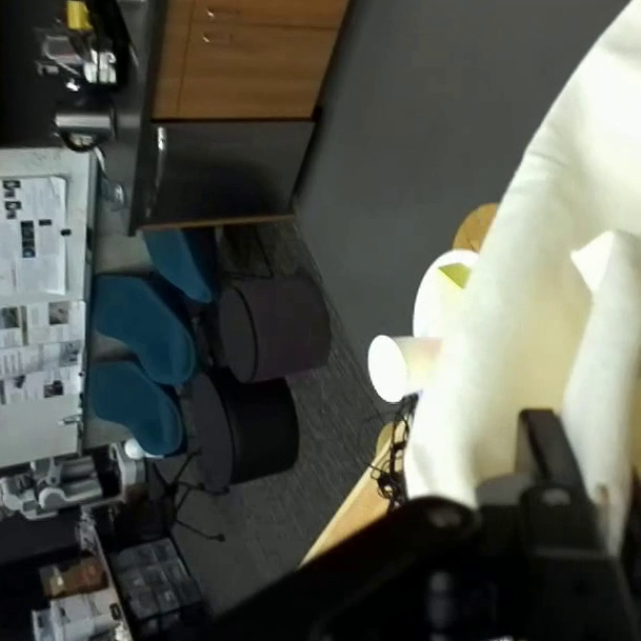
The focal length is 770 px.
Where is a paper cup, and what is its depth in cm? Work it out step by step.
Position in the image: (402, 356)
Endpoints: (400, 399), (404, 336)
Span in the image = sqrt((404 - 400)^2 + (399 - 336)^2) = 63 px
Real span ≈ 7.5 cm
Distance from the camera = focal length * real span / span in the image = 770 * 7.5 / 63 = 91.7 cm
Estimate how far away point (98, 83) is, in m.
3.484
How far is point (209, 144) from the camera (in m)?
3.788
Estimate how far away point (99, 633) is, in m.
6.986
